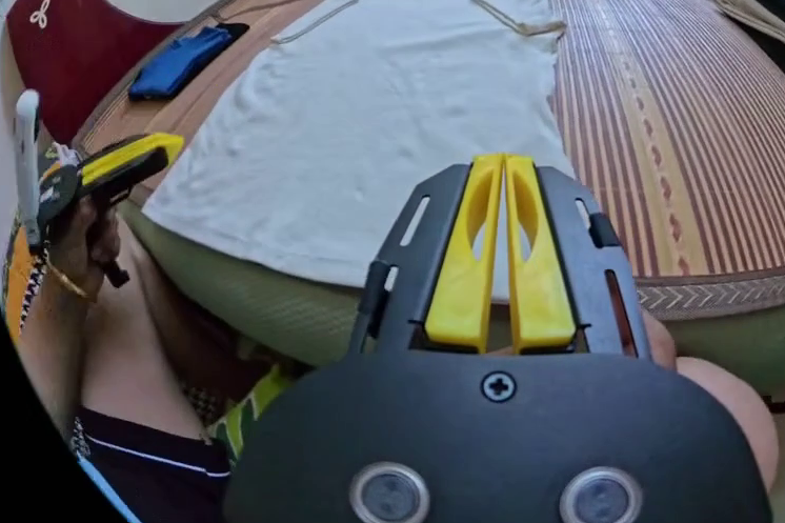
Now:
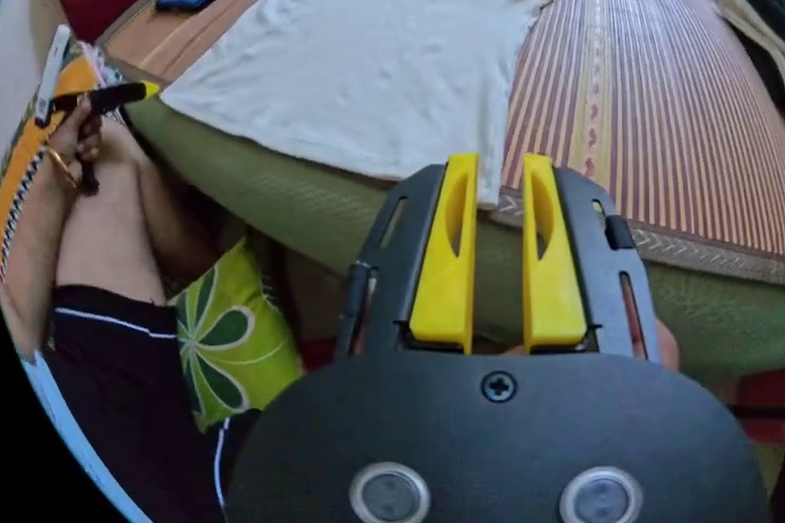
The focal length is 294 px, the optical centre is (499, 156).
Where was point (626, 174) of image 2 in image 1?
[712, 220]
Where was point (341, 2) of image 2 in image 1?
[330, 71]
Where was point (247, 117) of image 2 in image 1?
[248, 232]
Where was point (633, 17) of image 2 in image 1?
[650, 35]
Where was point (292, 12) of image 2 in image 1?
[274, 90]
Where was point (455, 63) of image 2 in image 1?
[486, 127]
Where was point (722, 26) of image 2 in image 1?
[730, 25]
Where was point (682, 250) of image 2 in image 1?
[783, 287]
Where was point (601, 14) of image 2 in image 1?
[617, 38]
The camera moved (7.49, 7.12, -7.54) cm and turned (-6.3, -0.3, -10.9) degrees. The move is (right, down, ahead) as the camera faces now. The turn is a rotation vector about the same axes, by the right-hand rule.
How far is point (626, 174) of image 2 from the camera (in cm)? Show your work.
In image 1: (712, 220)
Lens distortion: too large to triangulate
Depth by eye ≈ 39.6 cm
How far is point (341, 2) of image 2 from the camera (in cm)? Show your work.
In image 1: (330, 71)
Lens distortion: too large to triangulate
Depth by eye ≈ 61.1 cm
